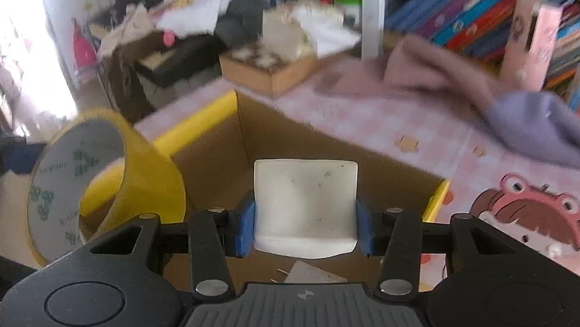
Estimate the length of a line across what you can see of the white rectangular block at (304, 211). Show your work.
Actual span ≈ 4.4 cm
Edge pixels: (304, 258), (306, 159)
Span in pixels = √((306 - 304)² + (258 - 159)²) = 99 px
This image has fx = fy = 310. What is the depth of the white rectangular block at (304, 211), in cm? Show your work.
Depth = focal length × actual span / span in pixels = 310 × 4.4 / 99 = 13.8 cm
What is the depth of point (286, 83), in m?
0.533
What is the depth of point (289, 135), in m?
0.307
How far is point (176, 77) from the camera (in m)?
0.662
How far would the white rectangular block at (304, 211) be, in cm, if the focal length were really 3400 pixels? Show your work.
Depth = focal length × actual span / span in pixels = 3400 × 4.4 / 99 = 151.1 cm
